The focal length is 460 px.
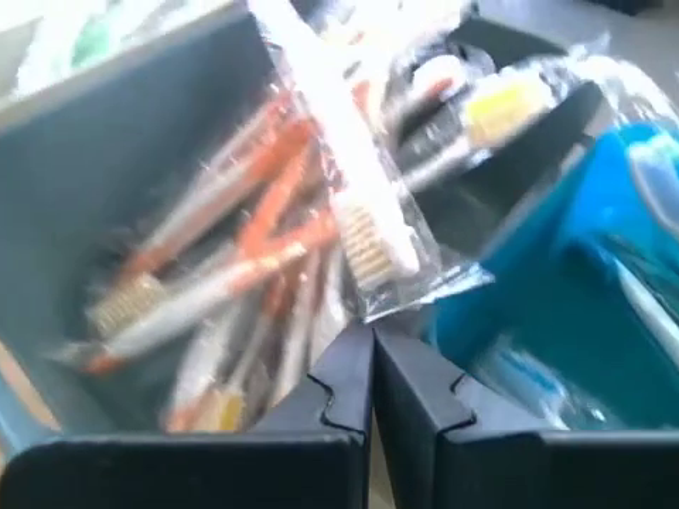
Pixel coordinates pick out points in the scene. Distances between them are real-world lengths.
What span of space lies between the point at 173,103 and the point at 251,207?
0.054 meters

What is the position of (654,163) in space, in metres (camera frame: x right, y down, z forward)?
(0.096, -0.028, 0.141)

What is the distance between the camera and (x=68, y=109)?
157 mm

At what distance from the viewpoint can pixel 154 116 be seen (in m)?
0.177

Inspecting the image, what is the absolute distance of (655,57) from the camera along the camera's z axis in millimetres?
1838

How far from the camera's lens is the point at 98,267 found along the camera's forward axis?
18.3cm

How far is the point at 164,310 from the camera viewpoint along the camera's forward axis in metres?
0.149

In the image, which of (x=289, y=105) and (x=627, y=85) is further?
(x=289, y=105)

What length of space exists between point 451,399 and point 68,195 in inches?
6.21

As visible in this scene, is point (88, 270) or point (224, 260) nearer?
point (224, 260)

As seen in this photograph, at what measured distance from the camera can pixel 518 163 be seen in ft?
0.600

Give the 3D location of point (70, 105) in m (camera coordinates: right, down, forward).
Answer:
(-0.094, -0.052, 0.157)

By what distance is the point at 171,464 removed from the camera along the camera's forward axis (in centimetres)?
3.4

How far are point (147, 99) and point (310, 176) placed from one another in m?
0.071

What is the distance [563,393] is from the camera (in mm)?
147

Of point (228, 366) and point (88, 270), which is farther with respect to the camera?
point (88, 270)

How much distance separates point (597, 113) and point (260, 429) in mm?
143

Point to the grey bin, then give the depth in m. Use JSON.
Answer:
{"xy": [84, 184], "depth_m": 0.168}
